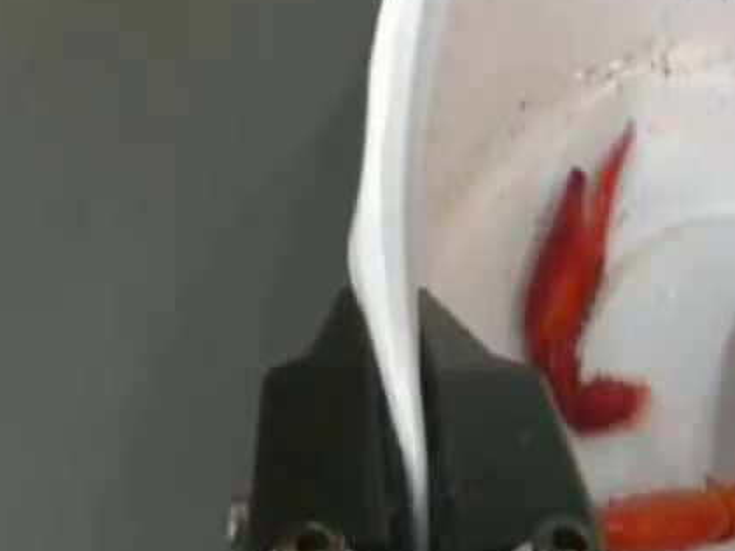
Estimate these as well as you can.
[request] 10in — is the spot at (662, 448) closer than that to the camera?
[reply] Yes.
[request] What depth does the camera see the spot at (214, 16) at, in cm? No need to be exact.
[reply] Around 22cm.
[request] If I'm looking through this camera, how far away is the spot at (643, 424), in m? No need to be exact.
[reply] Around 0.19m.
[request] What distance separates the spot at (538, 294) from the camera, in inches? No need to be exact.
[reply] Around 8in.
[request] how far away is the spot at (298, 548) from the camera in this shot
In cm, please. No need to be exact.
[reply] Around 9cm.
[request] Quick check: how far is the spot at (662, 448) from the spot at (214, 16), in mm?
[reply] Around 136mm.
